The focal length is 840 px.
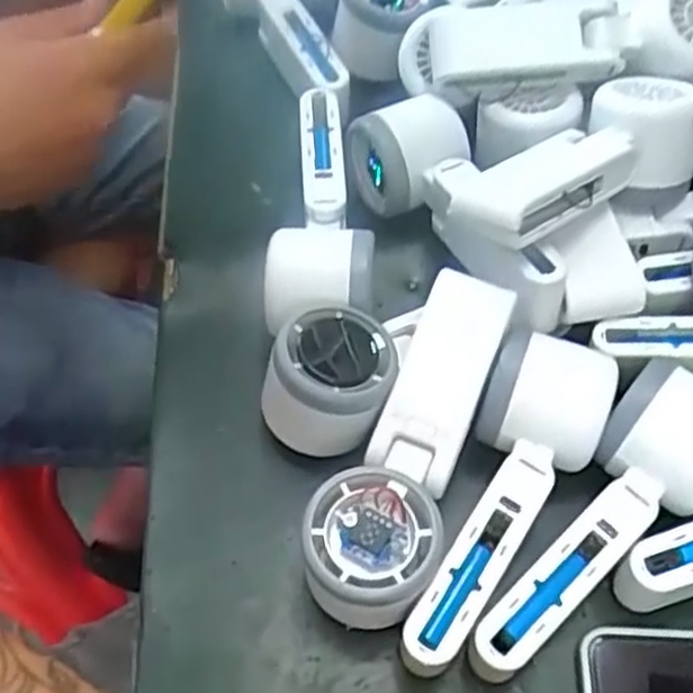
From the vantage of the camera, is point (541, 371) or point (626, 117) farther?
point (626, 117)

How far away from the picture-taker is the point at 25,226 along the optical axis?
827mm

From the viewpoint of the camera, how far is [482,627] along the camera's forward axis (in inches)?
13.20

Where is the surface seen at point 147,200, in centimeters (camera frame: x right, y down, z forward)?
(-20.6, -15.1, 87.2)

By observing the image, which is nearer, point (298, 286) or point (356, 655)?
point (356, 655)

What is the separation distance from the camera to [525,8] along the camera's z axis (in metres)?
0.505

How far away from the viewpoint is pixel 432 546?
13.49 inches

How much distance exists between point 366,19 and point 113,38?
0.168 m

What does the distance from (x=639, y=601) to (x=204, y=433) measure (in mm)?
223

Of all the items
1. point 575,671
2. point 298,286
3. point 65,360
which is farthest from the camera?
point 65,360

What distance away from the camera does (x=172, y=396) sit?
0.439 metres

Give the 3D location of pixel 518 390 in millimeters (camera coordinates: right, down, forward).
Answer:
(78, 20, 385)

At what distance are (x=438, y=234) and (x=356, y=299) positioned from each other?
0.251 feet

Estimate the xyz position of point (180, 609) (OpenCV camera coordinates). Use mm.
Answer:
(-77, 122, 384)

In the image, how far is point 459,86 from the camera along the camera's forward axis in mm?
479

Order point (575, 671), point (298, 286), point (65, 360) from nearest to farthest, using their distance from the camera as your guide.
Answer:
1. point (575, 671)
2. point (298, 286)
3. point (65, 360)

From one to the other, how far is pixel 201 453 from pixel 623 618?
0.213 m

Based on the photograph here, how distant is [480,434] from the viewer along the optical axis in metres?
0.400

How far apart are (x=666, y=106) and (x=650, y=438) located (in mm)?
180

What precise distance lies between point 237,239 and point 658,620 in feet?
1.038

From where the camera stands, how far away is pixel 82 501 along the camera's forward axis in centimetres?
94.9

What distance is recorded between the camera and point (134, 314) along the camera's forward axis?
2.340 feet
